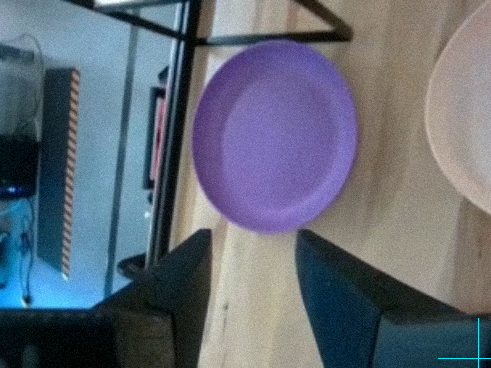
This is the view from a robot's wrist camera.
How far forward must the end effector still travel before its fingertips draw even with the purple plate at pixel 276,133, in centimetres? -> 26.2
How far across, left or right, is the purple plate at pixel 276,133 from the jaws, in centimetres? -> right: 4.1
